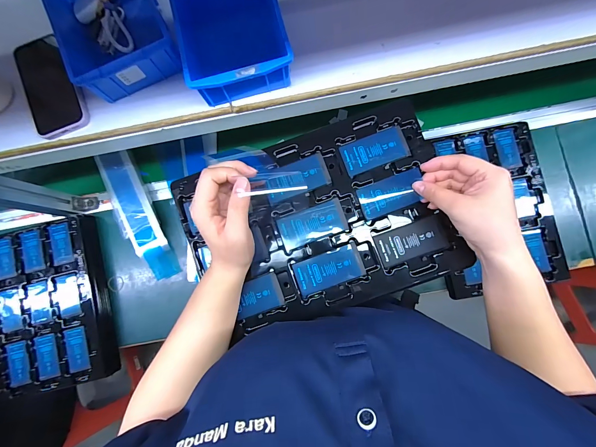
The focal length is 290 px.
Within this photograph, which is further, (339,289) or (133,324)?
(133,324)

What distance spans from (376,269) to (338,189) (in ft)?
0.363

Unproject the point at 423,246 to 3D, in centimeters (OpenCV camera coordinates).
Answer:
(15.6, 2.8, 35.9)

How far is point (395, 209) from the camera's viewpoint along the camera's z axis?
1.200 feet

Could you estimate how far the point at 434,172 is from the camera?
0.340m

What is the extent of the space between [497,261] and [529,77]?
65.6cm

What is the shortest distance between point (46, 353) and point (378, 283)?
2.206 feet

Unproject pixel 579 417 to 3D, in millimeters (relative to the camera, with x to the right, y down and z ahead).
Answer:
(183, 126, 187)

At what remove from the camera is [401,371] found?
0.209 meters

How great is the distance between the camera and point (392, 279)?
0.350 m

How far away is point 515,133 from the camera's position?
1.952 ft

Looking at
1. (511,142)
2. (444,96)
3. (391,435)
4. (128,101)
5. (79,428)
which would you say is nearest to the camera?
(391,435)

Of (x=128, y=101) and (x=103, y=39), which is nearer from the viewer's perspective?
(x=103, y=39)

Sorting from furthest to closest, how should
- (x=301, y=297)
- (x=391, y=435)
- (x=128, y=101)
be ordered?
(x=128, y=101) > (x=301, y=297) > (x=391, y=435)

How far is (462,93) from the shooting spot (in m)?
0.767

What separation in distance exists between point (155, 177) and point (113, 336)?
352 mm

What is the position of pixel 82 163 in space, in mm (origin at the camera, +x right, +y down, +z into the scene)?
(-564, -157, 756)

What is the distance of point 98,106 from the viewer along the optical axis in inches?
16.62

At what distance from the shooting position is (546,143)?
60.1 cm

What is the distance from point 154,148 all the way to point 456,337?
660mm

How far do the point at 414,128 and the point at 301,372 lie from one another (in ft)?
1.054

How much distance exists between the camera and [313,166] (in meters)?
0.378
